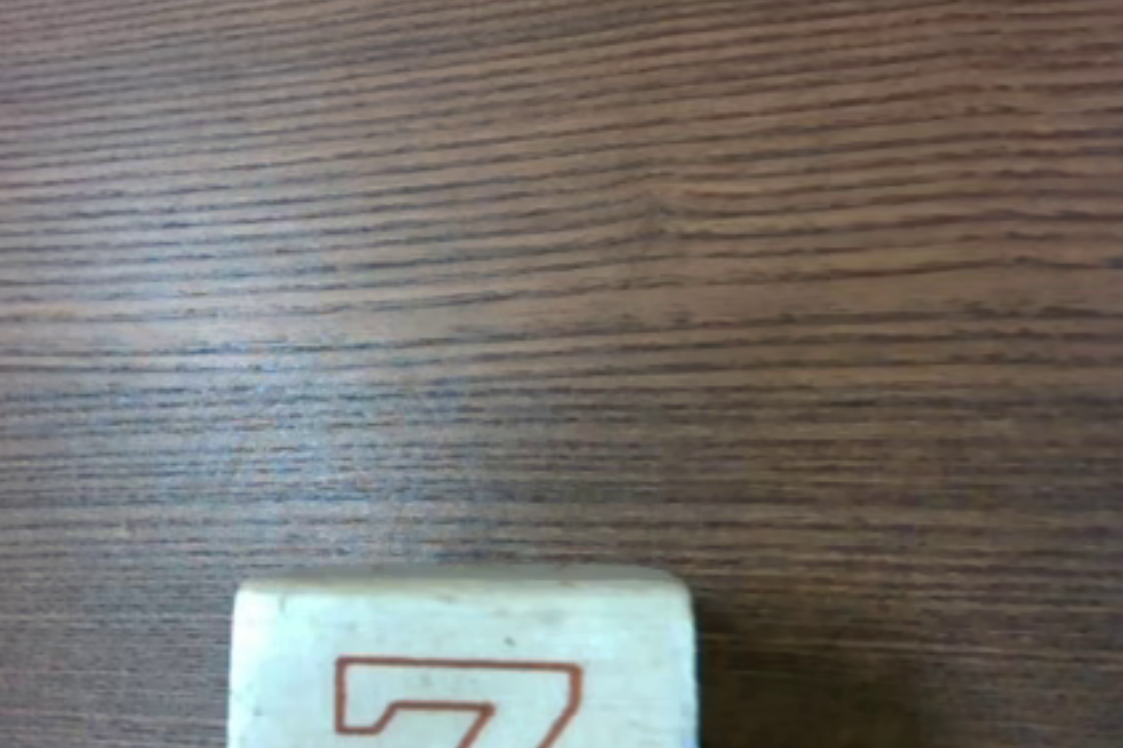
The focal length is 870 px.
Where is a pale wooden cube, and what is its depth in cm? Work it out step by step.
Location: (464, 698)
Opposite edges: (230, 737), (695, 737)
Apparent size = 695 - 230 = 465 px
True size: about 3.5 cm
Distance from the camera = focal length * true size / apparent size = 870 * 3.5 / 465 = 6.5 cm
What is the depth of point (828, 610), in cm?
10.8
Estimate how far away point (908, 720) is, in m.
0.104
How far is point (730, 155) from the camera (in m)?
0.119
